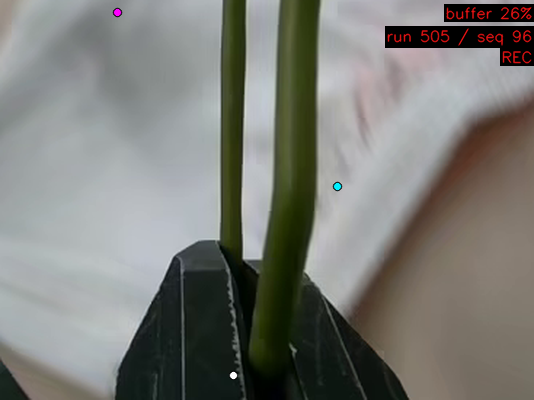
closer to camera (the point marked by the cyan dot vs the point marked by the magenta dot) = The point marked by the cyan dot
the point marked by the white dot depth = 0.061 m
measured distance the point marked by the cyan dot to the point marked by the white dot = 0.154 m
